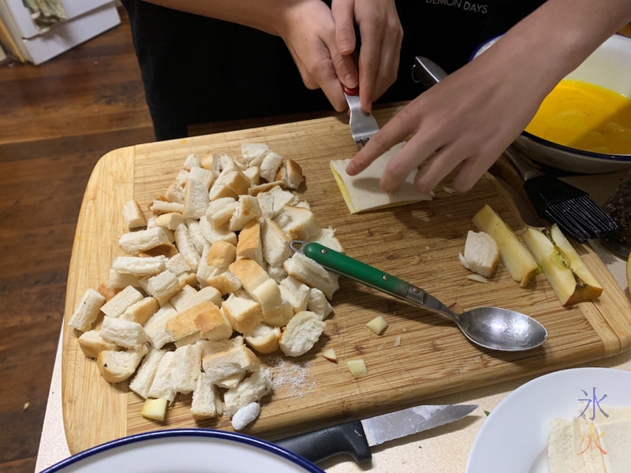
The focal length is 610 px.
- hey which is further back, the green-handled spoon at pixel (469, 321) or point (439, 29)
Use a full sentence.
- Comparing point (439, 29) and the green-handled spoon at pixel (469, 321), the more distant object is point (439, 29).
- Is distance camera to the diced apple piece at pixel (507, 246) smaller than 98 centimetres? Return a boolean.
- true
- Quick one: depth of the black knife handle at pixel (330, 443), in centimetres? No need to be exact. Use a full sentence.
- The distance from the camera to the black knife handle at pixel (330, 443) is 41 centimetres.
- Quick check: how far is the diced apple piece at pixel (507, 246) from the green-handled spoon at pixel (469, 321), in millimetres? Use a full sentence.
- The distance of the diced apple piece at pixel (507, 246) from the green-handled spoon at pixel (469, 321) is about 86 millimetres.
